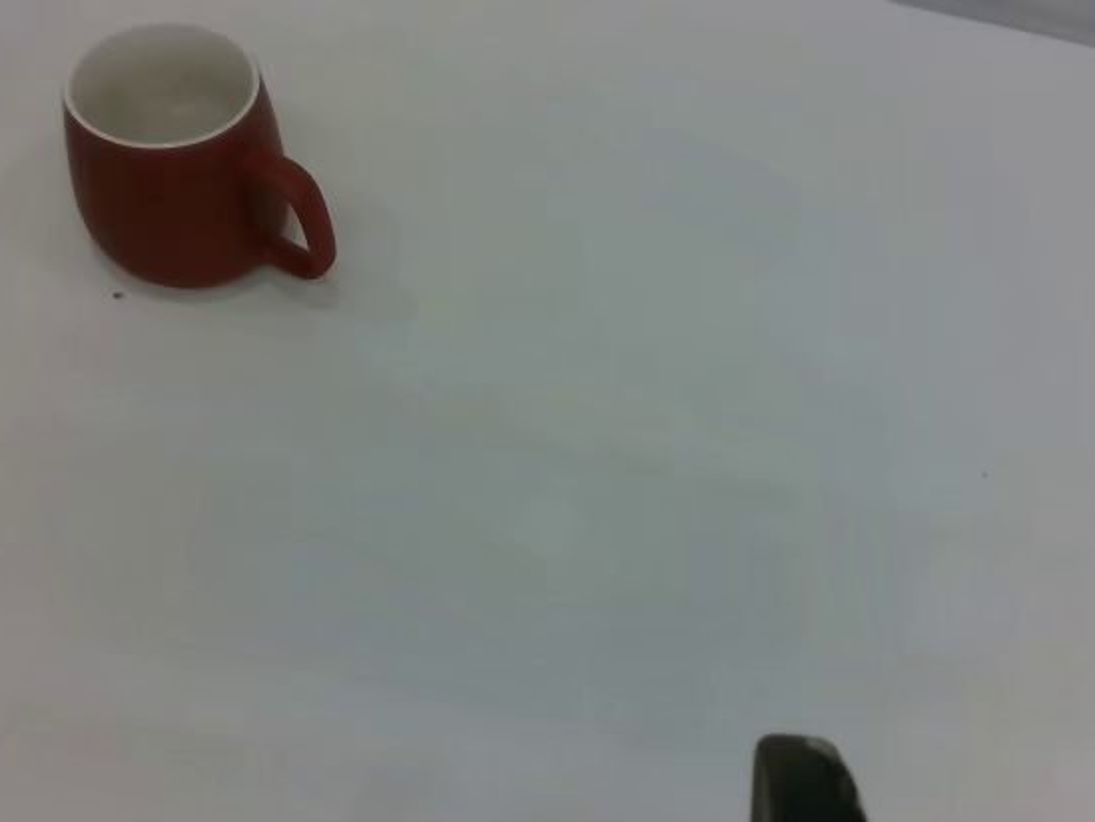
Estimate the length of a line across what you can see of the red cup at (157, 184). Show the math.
Actual size: about 9.8 cm
Edge pixels: (86, 220), (277, 125)
Apparent size = sqrt((277 - 86)^2 + (220 - 125)^2) = 213 px
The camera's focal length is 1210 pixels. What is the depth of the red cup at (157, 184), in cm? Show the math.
Depth = focal length * actual size / apparent size = 1210 * 9.8 / 213 = 55.7 cm
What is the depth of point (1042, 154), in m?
0.681
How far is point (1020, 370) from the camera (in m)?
0.602
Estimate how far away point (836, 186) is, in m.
0.655
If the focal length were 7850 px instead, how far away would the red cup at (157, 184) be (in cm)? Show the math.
Depth = focal length * actual size / apparent size = 7850 * 9.8 / 213 = 361.2 cm
